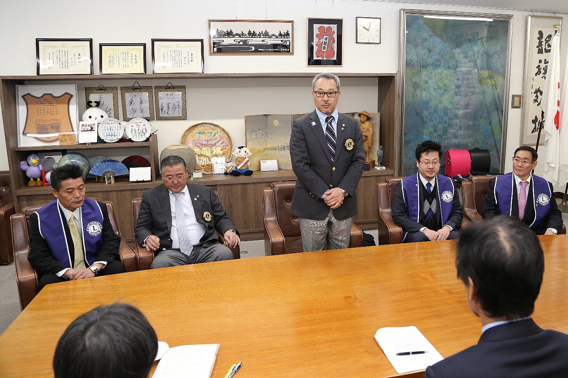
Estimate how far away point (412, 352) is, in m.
1.443
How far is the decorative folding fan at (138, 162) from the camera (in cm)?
448.4
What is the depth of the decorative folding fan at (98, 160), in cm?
443.8
